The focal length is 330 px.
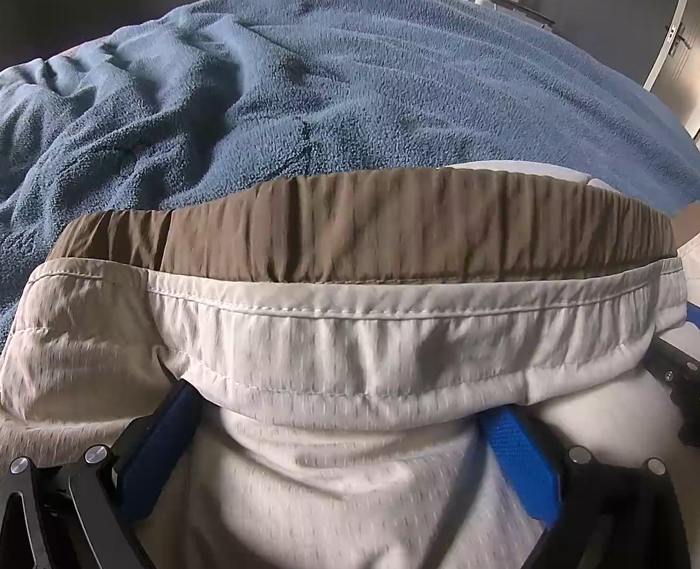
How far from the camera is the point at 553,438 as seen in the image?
2.82 inches

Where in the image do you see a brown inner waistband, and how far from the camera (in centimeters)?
[392, 226], 8.0 centimeters

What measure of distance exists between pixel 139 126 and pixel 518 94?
0.324 metres

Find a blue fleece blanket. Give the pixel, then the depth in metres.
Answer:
(286,100), 0.196 metres

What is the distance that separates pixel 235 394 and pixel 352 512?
0.052 metres

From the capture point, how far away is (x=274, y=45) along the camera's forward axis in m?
0.229

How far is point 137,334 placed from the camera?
105mm

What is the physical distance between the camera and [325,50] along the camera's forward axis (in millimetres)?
252

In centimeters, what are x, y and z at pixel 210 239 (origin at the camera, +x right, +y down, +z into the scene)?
(-4.2, -1.4, 9.2)

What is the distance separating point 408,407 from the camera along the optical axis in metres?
0.085

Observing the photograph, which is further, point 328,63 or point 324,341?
point 328,63

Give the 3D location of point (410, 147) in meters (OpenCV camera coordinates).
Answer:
(0.039, -0.086, 0.191)

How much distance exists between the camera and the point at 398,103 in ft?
0.711

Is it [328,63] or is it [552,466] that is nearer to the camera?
[552,466]

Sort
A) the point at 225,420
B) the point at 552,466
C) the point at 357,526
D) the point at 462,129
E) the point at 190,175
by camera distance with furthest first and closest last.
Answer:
the point at 462,129
the point at 190,175
the point at 225,420
the point at 357,526
the point at 552,466

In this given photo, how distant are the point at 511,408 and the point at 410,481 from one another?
0.129 feet

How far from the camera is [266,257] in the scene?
0.082m

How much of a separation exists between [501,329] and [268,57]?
0.874ft

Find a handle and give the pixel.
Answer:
(683, 42)

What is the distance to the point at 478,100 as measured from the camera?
9.33 inches
